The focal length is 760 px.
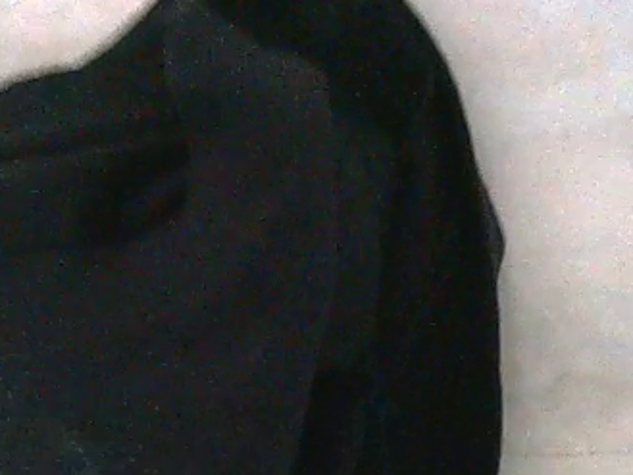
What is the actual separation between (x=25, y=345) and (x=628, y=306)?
13.6 centimetres

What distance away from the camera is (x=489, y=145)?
0.194 meters

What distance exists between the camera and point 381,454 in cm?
16.5

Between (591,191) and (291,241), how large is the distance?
3.05 inches

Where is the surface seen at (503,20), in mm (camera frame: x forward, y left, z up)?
(196, -45, 52)

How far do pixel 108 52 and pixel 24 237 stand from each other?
2.38 inches

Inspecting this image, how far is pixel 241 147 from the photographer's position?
0.518 feet

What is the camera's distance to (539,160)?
0.189 metres

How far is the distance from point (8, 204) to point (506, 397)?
128 mm

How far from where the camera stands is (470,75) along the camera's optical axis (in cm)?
19.7

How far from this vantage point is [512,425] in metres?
0.184

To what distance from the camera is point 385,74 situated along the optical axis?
193 millimetres

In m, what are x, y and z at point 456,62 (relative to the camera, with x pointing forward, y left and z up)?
(0.198, -0.034, 0.043)

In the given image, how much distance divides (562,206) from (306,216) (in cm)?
6.9

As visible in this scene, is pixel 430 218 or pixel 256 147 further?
pixel 430 218

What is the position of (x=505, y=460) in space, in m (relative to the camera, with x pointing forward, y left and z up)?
(0.184, -0.045, -0.054)

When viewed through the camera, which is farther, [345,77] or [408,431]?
[345,77]

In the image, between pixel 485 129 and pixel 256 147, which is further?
pixel 485 129

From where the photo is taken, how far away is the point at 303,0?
0.203 m

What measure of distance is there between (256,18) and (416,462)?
0.389 feet

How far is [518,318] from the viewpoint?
187mm
